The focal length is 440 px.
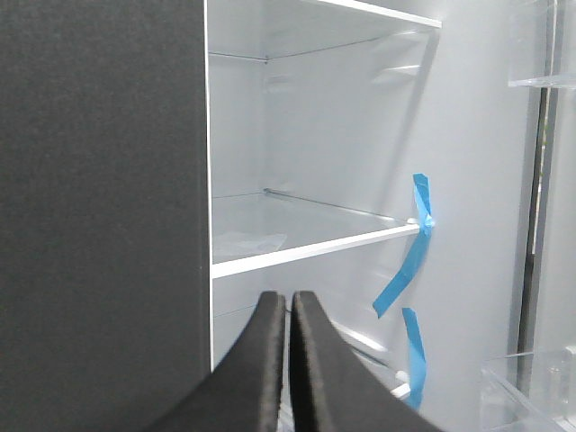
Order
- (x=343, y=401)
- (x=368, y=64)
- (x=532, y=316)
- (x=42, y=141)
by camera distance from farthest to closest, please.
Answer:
(x=368, y=64) → (x=532, y=316) → (x=42, y=141) → (x=343, y=401)

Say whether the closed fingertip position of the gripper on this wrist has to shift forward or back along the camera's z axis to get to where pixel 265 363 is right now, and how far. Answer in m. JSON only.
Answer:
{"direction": "back", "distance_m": 0.038}

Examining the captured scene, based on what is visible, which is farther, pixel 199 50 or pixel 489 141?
pixel 489 141

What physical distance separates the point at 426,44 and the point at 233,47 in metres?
0.32

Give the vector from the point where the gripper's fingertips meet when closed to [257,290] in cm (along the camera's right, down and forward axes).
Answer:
(-5.5, 13.2, 67.9)

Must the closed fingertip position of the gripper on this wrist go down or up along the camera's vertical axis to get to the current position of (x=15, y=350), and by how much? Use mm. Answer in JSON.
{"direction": "down", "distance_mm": 45}

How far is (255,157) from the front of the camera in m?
0.79

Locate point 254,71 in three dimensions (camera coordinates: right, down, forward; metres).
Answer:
(-0.058, -0.216, 0.757)

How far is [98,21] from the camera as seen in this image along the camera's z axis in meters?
0.23

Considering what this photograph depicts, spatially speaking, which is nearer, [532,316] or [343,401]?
[343,401]

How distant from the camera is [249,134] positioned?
775 millimetres

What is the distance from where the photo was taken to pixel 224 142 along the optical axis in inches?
29.46

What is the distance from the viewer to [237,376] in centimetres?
7.4

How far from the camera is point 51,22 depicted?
0.702ft

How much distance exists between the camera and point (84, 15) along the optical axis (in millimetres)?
222

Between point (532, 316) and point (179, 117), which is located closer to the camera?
point (179, 117)

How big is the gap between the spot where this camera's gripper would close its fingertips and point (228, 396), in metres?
0.05

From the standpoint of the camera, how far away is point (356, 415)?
6.4 cm

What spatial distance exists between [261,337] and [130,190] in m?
0.19

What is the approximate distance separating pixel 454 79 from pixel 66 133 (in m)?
0.43

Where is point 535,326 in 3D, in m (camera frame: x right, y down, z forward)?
(0.264, 0.137, 0.478)

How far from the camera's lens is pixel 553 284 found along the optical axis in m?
0.46

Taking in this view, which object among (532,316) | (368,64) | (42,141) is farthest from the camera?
(368,64)

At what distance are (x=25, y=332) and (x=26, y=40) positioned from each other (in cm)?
14.5

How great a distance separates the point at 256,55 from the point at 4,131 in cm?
57.8

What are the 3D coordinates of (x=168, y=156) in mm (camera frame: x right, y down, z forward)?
(-70, -25, 260)

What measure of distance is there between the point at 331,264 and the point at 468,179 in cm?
25.8
